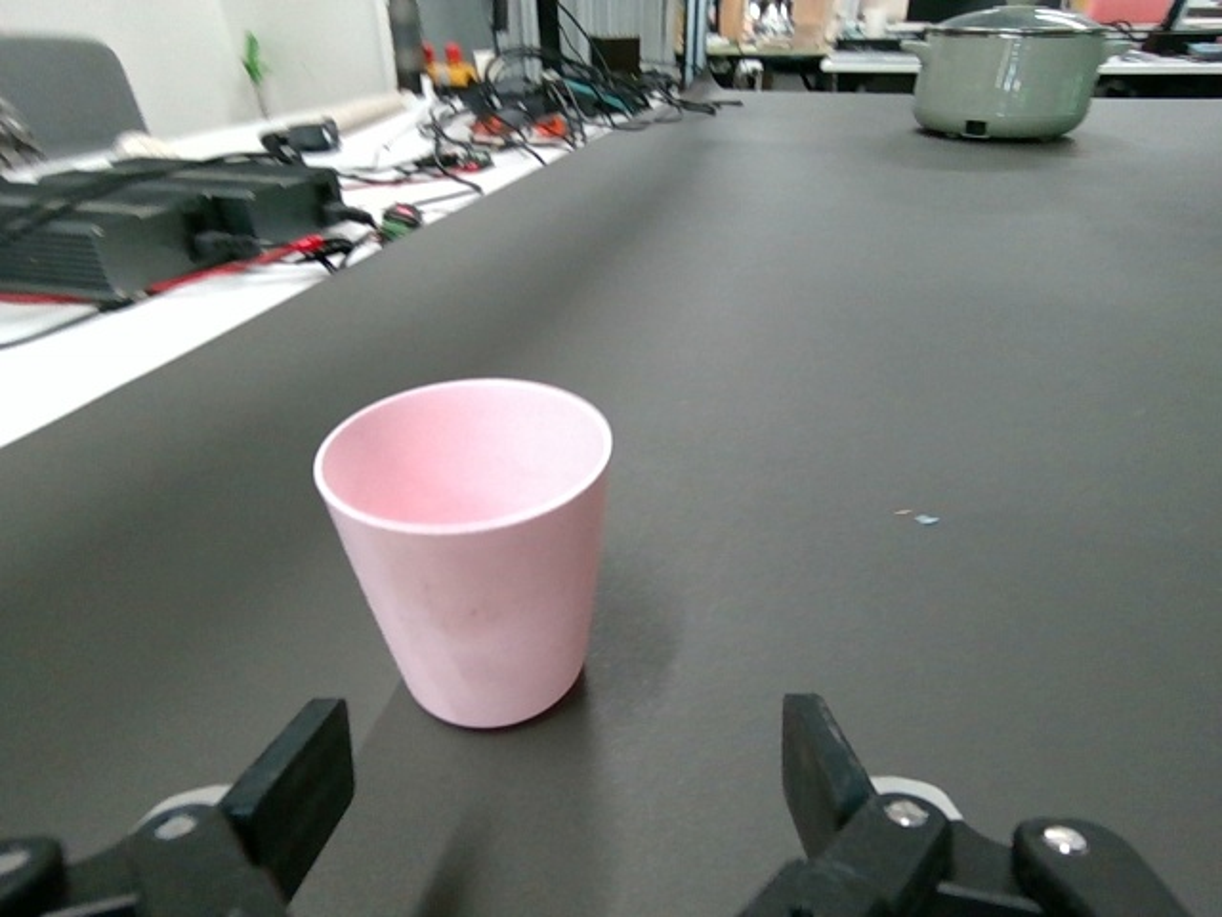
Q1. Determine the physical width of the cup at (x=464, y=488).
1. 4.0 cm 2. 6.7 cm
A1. 2

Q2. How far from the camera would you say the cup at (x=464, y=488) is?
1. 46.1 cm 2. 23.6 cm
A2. 2

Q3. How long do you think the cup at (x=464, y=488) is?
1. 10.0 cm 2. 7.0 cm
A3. 1

